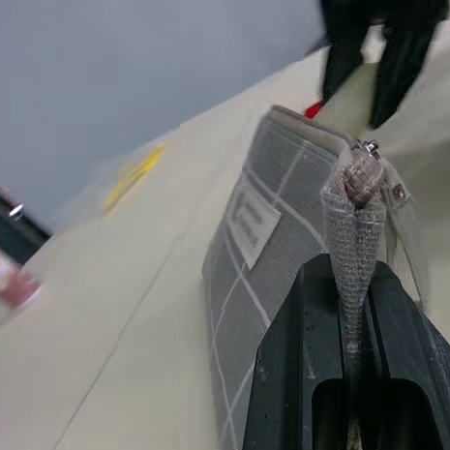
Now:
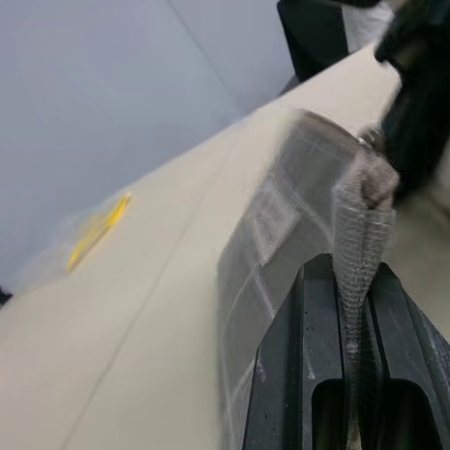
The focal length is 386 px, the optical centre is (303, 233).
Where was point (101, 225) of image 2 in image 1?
[134, 173]
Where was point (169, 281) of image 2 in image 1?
[202, 228]
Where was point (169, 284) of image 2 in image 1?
[203, 231]
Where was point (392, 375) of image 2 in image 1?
on the gripper
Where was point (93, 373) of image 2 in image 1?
[133, 304]
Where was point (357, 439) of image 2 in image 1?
on the gripper
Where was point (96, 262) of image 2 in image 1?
[131, 207]
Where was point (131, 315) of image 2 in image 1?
[166, 256]
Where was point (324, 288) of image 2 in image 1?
on the gripper
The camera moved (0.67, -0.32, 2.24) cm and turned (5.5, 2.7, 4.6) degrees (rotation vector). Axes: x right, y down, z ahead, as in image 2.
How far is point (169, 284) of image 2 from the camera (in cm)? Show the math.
In image 1: (203, 231)
Lens distortion: small
Corrected for the turn = (203, 231) rotated by (-5.5, -2.7, -4.6) degrees = (184, 277)
Parallax in x = 184 - 169 = 15 px
Pixels from centre = 184 - 303 = -119 px
Depth = (focal length × move right - pixels from centre × move ahead) / parallax = (386 × 0.67 - (-119) × 2.24) / 15 = (258.62 - (-266.56)) / 15 = 525.18 / 15 = 35.0 cm
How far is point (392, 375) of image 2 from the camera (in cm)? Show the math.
In image 1: it moves with the camera, so can't triangulate
Depth by eye ≈ 6.0 cm
